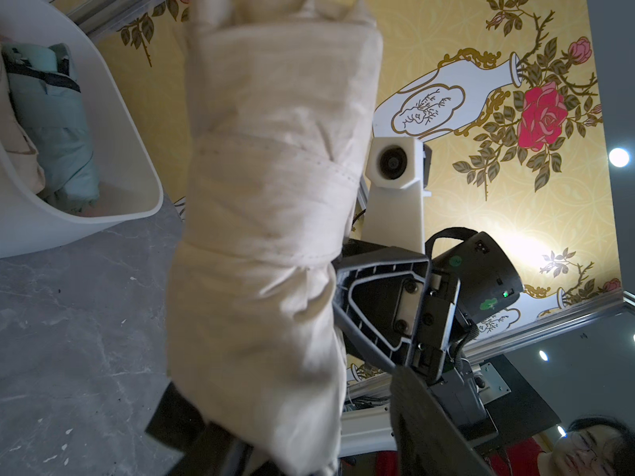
**What's the camera depth reading for the spot at pixel (102, 286)?**
39 cm

**Checking: how far is the spot at pixel (82, 436) from the spot at pixel (374, 33)?**
45 cm

**Quick check: how far is the spot at pixel (87, 432) from the spot at pixel (56, 435)?**
3 cm

